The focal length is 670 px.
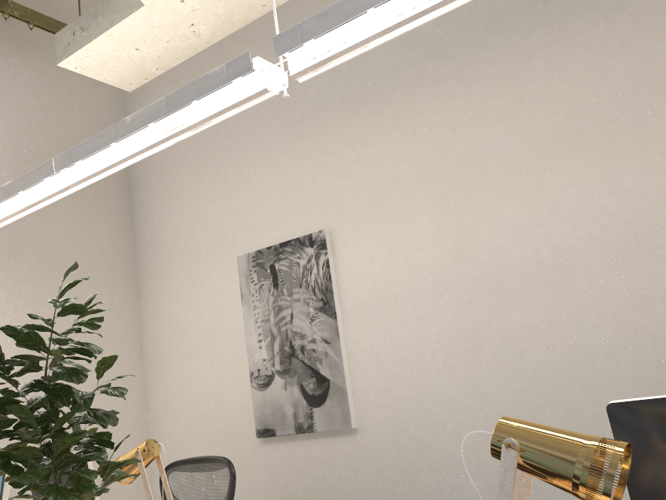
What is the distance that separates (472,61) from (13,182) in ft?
8.03

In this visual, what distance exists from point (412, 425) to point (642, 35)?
89.0 inches

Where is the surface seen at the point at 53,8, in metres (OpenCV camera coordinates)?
(-2.14, -1.84, 5.04)

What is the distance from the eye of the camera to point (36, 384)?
184 centimetres

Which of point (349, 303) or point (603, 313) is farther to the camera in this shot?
point (349, 303)

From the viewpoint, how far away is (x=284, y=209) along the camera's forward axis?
4.32m

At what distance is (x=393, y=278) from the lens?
380cm

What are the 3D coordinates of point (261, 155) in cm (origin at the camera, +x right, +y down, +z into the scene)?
(-48, -64, 448)

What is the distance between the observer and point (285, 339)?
4136 millimetres

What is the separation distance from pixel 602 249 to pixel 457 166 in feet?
2.89

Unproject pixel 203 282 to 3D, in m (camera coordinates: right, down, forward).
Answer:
(-0.91, 0.23, 4.67)

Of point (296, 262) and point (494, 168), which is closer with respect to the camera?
point (494, 168)

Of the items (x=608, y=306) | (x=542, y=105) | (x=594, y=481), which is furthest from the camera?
(x=542, y=105)

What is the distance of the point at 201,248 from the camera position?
4.72 metres

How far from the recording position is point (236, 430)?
4349mm

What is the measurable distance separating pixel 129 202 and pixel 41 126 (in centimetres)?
85

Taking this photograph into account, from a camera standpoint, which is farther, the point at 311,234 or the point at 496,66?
the point at 311,234

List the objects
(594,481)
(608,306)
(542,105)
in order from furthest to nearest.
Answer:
1. (542,105)
2. (608,306)
3. (594,481)

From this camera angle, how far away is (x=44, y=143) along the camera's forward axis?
15.4 ft

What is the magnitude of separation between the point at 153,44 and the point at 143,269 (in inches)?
87.9

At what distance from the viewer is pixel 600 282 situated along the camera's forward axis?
3.17 metres

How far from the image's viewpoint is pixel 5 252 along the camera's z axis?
4.25 meters

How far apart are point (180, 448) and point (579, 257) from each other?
2.97 meters
